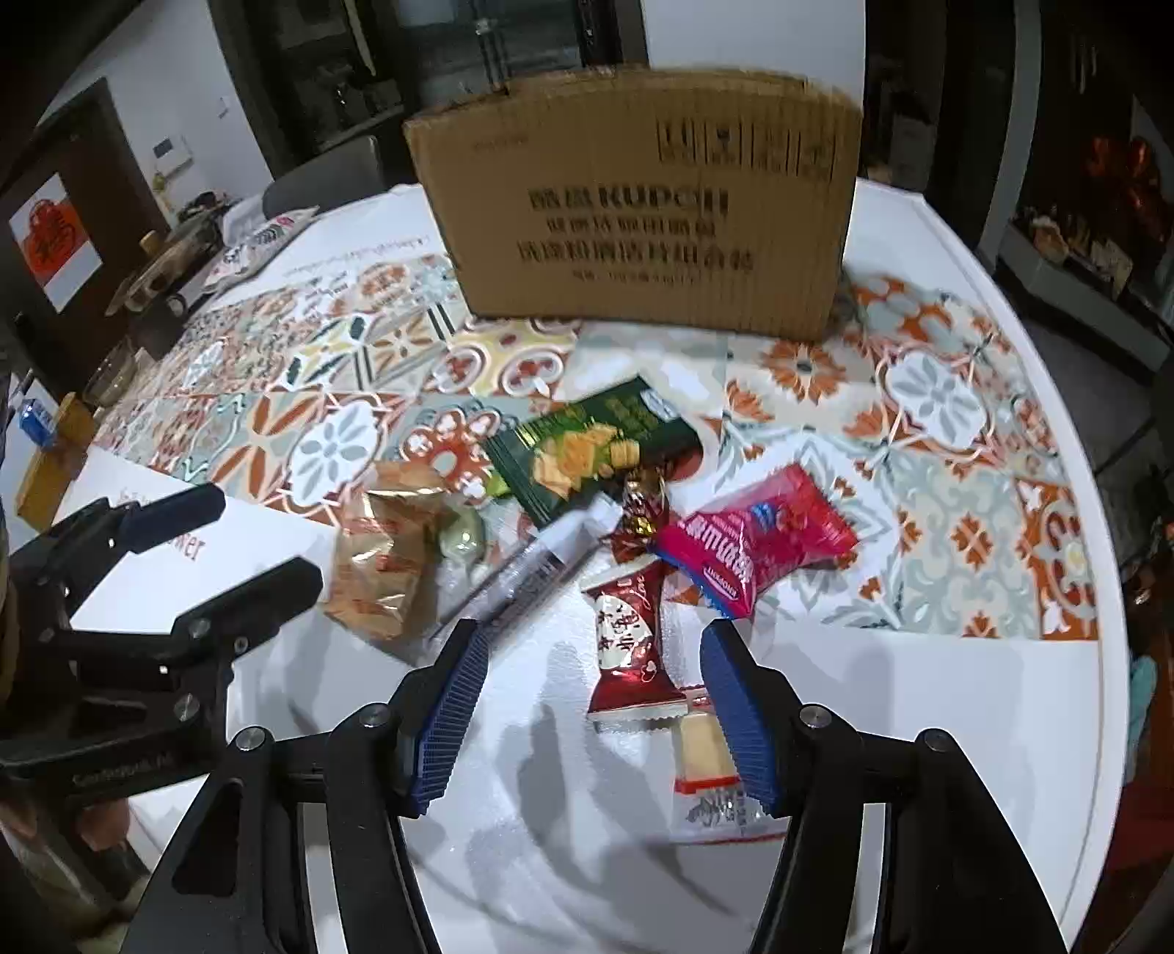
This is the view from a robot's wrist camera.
Find the dark red snack packet located at (772, 528) in the image. Is the green cracker packet located at (552, 459) to the right or left of it?
Answer:
Left
Should the brown cardboard box located at (682, 197) go down or up in the frame in order to reach the green cracker packet located at (552, 459)?
Answer:
Down
Going from the small foil candy located at (646, 508) to the green cracker packet located at (552, 459), what are the camera-frame left/right, up/down and forward/back distances? (Unit: centimeters)
Answer:
3.8cm left, then 2.1cm up, then 1.1cm forward
what move in the camera's directions, left/right, up/down and forward/back, gets the dark red snack packet located at (772, 528) to where the brown cardboard box located at (682, 197) is? (Unit: centimeters)
Answer:
2.2cm left, then 15.9cm up, then 2.5cm forward
